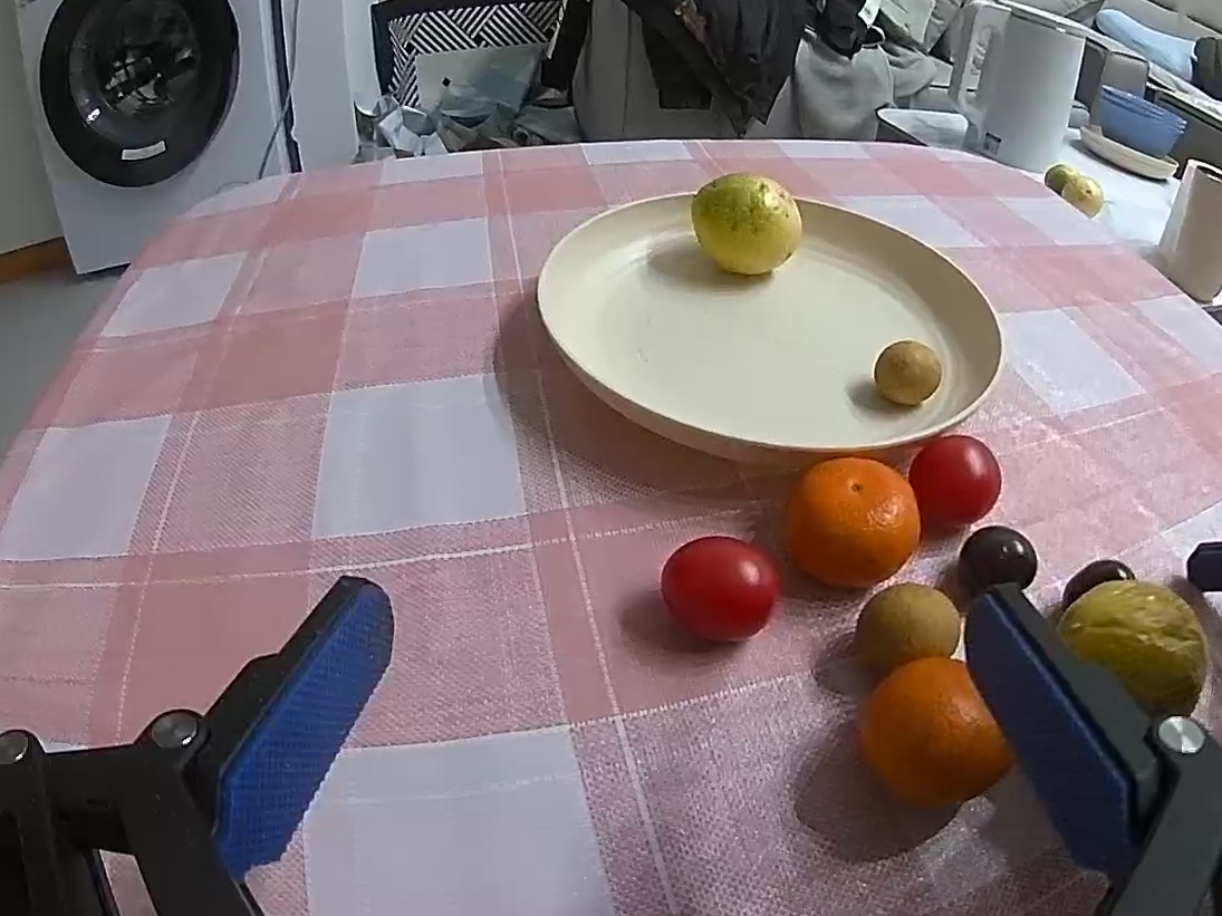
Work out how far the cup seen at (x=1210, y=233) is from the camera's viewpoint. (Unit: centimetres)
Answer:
54.6 centimetres
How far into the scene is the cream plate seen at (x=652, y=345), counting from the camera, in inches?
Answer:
11.3 inches
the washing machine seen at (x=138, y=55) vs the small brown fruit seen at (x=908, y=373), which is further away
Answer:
the washing machine
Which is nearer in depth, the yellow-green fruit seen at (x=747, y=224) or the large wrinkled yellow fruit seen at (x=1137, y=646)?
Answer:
the large wrinkled yellow fruit
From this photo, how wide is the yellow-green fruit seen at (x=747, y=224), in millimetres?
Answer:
54 millimetres
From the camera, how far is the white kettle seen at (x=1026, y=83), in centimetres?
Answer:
77.4 centimetres
